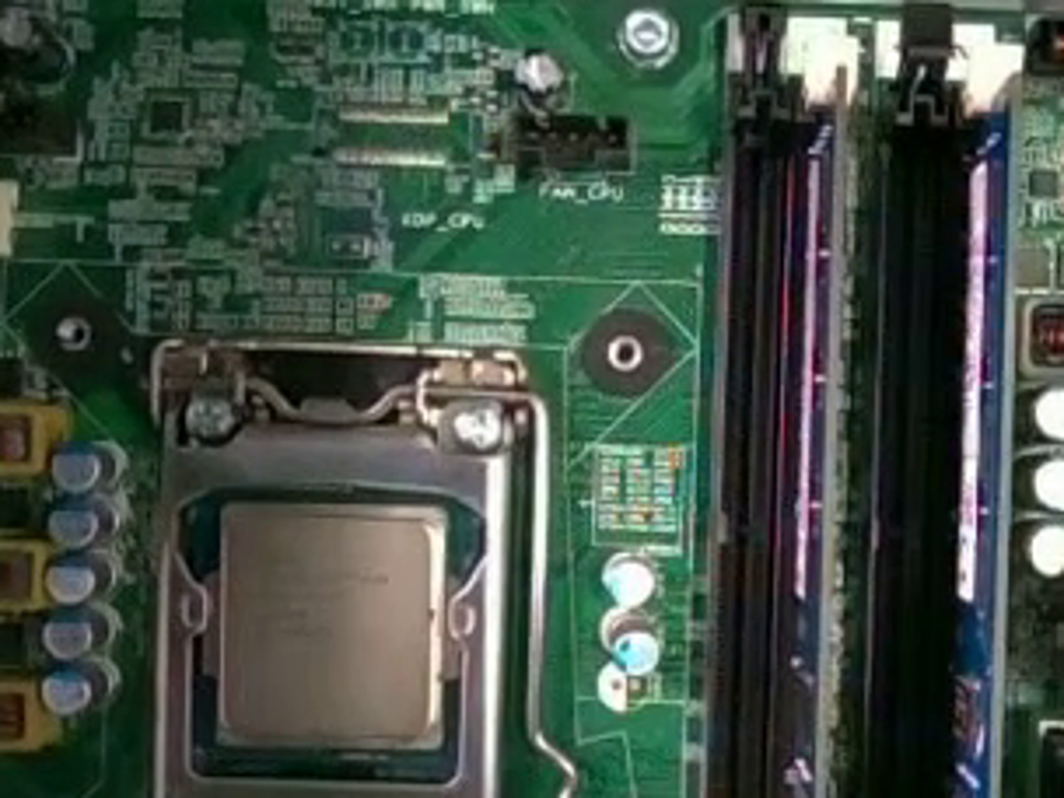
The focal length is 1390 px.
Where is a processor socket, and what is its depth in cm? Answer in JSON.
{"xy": [320, 617], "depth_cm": 18.3}
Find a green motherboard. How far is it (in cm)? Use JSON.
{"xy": [306, 162], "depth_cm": 18.9}
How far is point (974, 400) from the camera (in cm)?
17.6
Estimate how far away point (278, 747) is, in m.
0.18
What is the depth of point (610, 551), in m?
0.19
